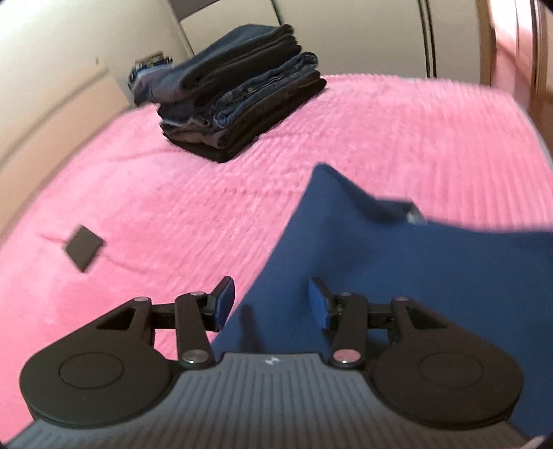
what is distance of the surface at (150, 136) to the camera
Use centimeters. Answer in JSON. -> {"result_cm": 71.2}
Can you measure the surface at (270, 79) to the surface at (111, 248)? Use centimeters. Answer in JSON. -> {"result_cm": 43.9}
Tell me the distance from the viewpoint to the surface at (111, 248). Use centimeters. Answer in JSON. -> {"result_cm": 39.2}
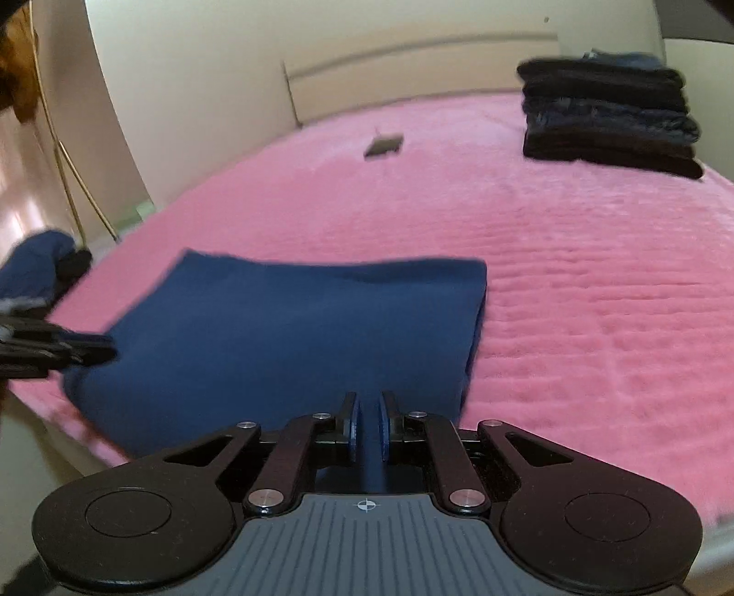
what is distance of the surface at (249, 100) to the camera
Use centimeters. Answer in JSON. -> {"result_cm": 124.9}
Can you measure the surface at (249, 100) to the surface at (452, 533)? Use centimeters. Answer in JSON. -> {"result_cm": 164.2}
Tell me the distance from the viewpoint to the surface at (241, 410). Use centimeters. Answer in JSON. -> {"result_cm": 15.6}
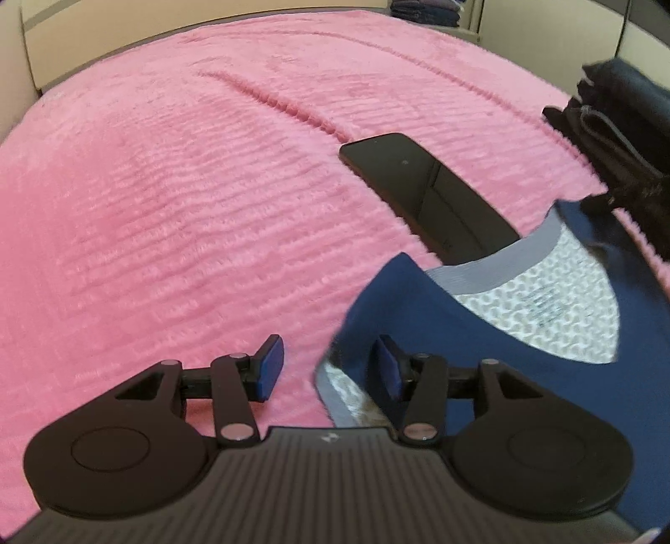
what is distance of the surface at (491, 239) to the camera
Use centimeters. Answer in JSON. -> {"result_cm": 20.6}
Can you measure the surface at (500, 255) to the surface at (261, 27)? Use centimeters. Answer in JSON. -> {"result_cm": 82.6}
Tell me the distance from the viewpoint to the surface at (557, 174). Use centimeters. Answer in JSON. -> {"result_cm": 27.4}
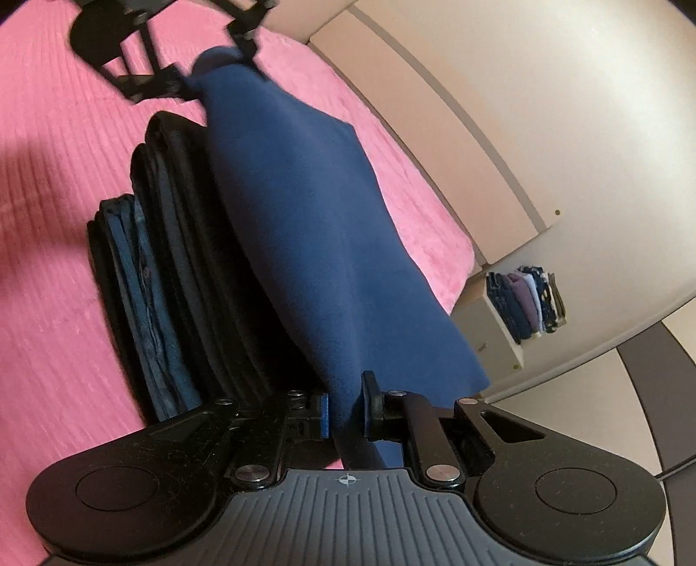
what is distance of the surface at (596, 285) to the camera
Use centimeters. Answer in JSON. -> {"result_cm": 132.6}
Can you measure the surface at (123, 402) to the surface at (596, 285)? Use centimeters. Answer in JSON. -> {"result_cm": 192.0}
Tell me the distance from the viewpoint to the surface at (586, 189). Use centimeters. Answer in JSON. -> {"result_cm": 118.8}
